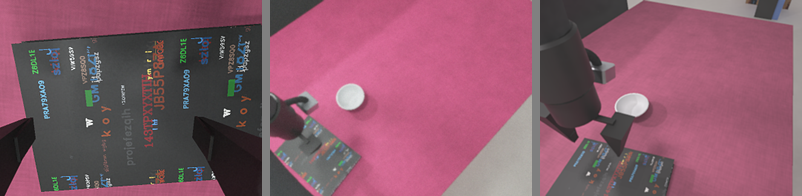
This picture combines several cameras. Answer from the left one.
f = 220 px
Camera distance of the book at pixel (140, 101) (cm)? About 18.3cm
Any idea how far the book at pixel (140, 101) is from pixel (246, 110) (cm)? About 9.1cm
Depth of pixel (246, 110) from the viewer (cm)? About 19.5cm
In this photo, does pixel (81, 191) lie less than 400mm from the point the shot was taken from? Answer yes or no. Yes
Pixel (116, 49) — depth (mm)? About 167mm
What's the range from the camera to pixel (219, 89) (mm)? About 186mm
